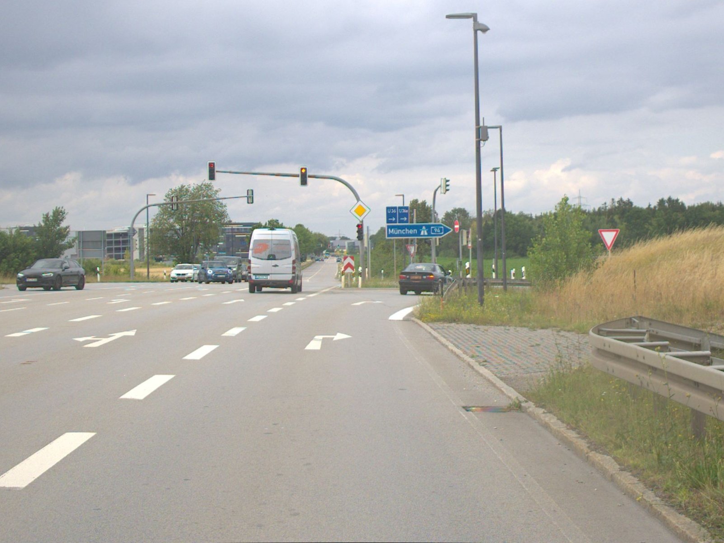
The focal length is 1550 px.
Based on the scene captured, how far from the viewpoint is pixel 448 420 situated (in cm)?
1492

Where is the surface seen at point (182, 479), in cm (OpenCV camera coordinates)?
(-125, 144, 1083)

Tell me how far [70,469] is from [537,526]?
3791mm

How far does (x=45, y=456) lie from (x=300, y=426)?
301 cm

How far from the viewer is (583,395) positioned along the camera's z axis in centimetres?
1618

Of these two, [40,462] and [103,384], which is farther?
[103,384]

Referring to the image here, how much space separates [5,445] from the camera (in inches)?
496

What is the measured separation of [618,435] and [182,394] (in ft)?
21.4

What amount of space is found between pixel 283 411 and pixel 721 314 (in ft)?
47.6

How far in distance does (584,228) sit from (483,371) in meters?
26.4

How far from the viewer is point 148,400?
16630 millimetres

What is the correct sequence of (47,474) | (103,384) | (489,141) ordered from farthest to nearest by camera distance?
(489,141)
(103,384)
(47,474)

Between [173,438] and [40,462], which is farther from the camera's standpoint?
[173,438]

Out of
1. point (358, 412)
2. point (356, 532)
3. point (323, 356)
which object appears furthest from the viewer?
point (323, 356)

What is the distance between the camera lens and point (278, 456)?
39.8 ft

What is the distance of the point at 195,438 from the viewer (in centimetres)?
1321

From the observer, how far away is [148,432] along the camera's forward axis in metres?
13.6

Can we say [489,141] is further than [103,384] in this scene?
Yes

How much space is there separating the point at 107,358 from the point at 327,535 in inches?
585

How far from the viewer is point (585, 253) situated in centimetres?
4577

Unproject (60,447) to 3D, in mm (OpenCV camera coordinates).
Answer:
(-2435, 1412, 12498)

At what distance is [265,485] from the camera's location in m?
10.5

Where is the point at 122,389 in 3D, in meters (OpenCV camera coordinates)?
(-2.77, 1.36, 17.93)
